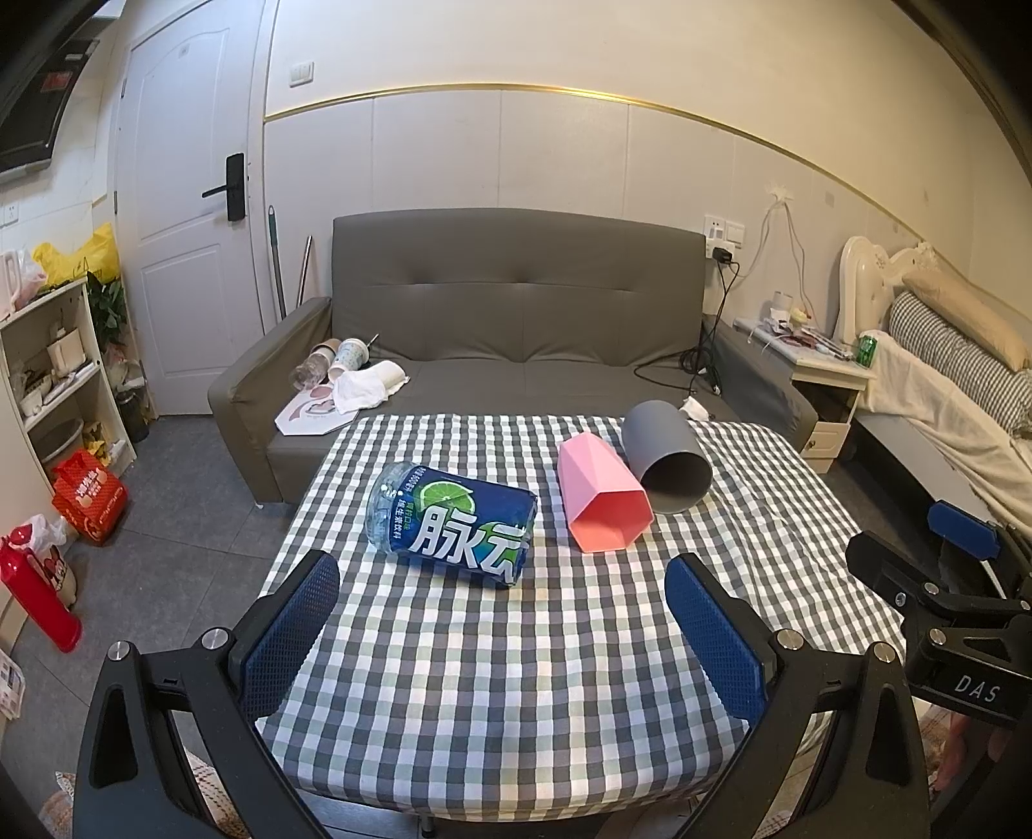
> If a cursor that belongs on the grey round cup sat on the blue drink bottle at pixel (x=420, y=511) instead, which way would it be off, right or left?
Left
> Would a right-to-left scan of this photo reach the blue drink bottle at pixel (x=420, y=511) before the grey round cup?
No
